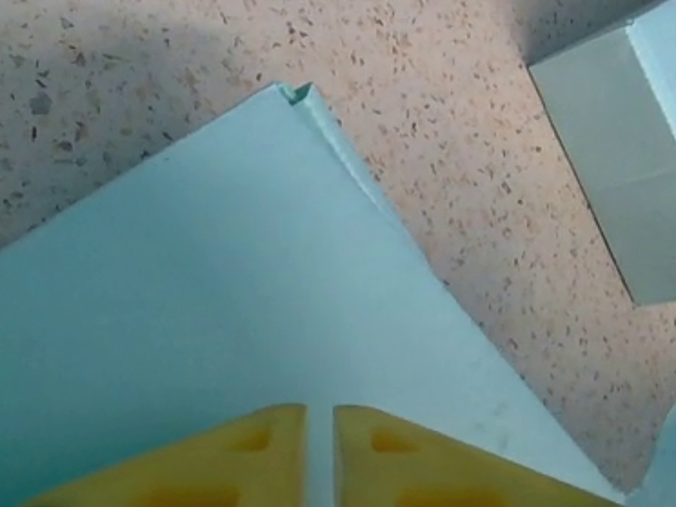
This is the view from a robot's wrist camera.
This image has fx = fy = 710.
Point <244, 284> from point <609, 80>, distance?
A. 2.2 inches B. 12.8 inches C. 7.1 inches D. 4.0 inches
C
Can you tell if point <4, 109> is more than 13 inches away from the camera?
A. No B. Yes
A
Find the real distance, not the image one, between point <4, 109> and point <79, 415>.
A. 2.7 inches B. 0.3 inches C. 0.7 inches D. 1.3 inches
A
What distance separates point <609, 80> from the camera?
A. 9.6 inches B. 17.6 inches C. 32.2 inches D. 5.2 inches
A
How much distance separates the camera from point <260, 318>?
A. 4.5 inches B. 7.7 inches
A
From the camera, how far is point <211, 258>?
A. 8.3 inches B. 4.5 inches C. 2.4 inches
B
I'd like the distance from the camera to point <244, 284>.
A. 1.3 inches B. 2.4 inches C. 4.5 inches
C
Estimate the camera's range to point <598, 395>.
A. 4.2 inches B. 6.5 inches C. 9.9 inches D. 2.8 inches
C
